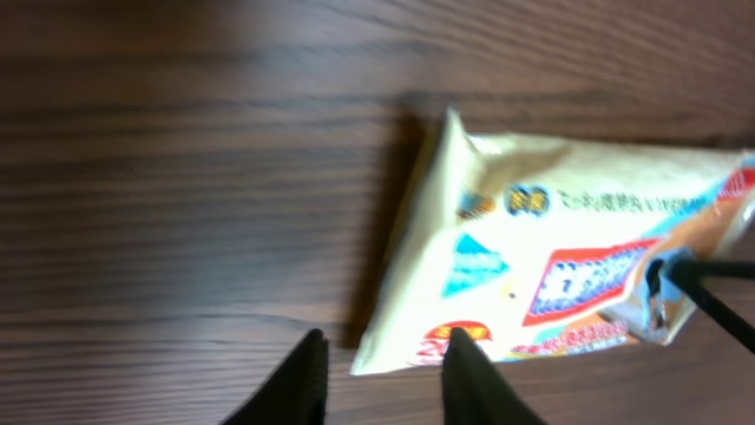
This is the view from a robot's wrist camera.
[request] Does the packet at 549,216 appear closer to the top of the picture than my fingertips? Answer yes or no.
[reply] Yes.
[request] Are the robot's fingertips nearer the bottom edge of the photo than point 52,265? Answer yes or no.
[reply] Yes.
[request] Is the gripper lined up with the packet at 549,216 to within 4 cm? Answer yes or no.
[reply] no
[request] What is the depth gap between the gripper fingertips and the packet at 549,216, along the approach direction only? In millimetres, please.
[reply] Around 66 mm forward.
